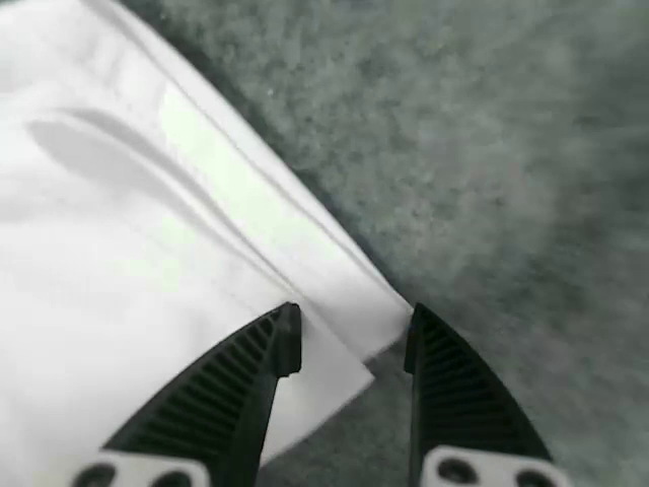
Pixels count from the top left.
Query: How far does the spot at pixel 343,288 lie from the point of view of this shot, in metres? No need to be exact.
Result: 0.12 metres.
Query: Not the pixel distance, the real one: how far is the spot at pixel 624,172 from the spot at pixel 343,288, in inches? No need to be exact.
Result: 3 inches.
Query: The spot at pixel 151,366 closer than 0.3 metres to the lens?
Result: Yes.
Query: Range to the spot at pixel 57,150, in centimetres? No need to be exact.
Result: 10 centimetres.
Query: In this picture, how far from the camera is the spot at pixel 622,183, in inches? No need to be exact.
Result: 5 inches.
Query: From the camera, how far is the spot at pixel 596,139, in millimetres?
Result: 112 millimetres.
